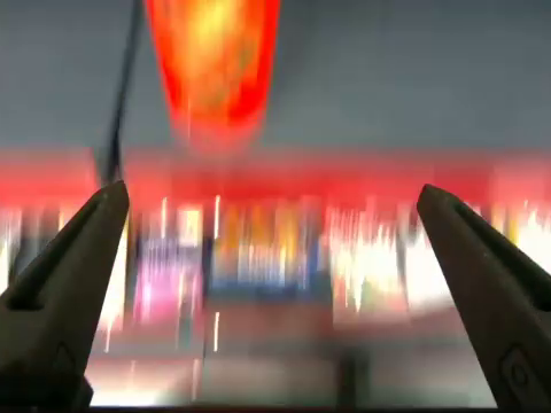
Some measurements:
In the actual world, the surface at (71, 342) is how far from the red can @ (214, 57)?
14.2 cm.
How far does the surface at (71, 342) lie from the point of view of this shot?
8.2 cm.
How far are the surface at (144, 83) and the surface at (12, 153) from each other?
9.4 cm.
